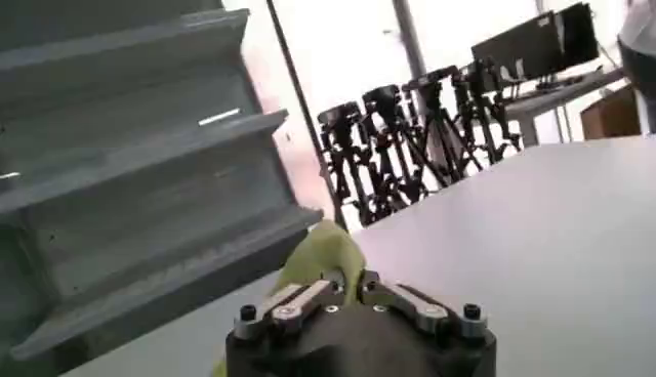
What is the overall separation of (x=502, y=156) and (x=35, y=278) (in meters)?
1.946

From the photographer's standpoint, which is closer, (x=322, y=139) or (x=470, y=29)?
(x=322, y=139)

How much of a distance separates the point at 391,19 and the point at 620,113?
1443 mm

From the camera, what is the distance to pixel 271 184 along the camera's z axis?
4.773ft

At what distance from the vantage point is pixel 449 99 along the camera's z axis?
2002 millimetres

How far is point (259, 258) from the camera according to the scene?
4.585ft

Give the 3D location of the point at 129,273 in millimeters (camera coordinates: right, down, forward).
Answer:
(-703, 283, 1184)

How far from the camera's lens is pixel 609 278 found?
298mm

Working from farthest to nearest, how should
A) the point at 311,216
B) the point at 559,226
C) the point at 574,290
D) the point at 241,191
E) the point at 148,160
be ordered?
the point at 241,191 → the point at 311,216 → the point at 148,160 → the point at 559,226 → the point at 574,290

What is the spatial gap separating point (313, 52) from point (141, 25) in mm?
801

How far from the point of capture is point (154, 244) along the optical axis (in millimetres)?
1276

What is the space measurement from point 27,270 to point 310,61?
1.448 meters

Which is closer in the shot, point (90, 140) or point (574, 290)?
point (574, 290)

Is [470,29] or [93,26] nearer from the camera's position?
[93,26]

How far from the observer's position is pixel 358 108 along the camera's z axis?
1.264m

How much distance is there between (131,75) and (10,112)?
1.294 feet

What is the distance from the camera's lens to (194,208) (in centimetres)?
133.2

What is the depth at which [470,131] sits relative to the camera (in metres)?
1.530

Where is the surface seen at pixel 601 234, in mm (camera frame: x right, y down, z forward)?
(299, 45, 368)

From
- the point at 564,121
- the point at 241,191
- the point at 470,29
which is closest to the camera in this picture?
the point at 241,191

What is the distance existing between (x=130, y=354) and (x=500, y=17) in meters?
2.789

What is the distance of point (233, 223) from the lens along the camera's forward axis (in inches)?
54.81

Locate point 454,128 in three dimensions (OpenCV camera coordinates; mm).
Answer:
(601, -307, 1619)
